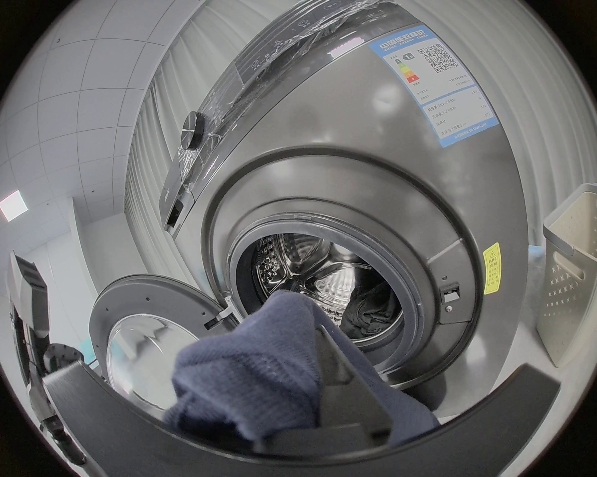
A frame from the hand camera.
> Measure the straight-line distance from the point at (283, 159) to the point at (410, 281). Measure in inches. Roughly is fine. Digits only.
8
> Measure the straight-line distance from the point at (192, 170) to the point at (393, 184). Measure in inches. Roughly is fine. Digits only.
11
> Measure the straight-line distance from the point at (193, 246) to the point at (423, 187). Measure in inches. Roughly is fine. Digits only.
17
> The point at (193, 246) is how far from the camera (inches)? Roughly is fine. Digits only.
13
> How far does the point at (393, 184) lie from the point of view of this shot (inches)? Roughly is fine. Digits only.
5
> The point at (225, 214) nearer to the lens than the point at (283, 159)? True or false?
false
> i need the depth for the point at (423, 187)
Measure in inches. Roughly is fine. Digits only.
4
